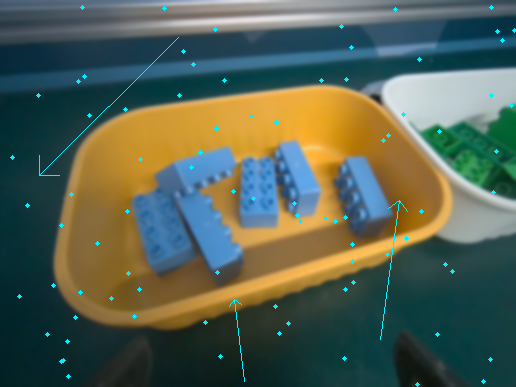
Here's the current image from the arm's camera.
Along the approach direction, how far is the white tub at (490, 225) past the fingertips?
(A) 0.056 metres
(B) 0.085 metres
(B) 0.085 metres
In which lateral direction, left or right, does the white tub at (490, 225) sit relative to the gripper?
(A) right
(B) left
(A) right
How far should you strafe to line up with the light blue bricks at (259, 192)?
0.008 metres to the left
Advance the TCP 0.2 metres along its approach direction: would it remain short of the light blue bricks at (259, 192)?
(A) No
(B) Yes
(A) No
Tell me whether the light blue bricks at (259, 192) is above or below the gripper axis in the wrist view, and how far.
0.002 metres up
